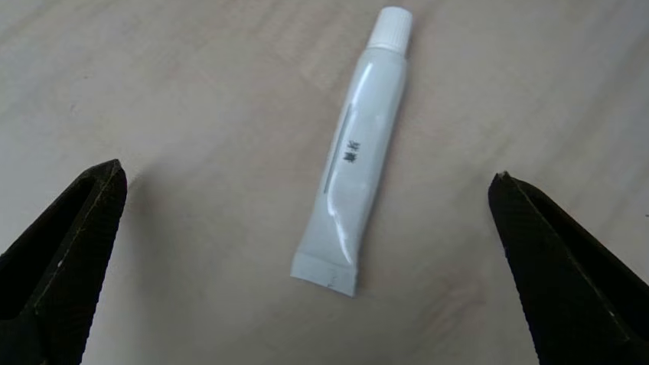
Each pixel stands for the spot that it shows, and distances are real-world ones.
The vector from the point at (149,259) to the point at (569,1) has a length of 13 centimeters.
The Euclidean distance from the point at (278,315) to the point at (467,111) measures 7 centimeters.
The point at (149,259) lies at roughly 13 centimeters from the camera.
Along the camera's viewing axis, the point at (481,125) is 14 centimeters out.
distance from the point at (201,96) to the point at (481,125) is roughly 8 centimeters
The camera is separated from the point at (467,111) by 14 centimeters.
The point at (201,96) is at a depth of 13 centimeters.
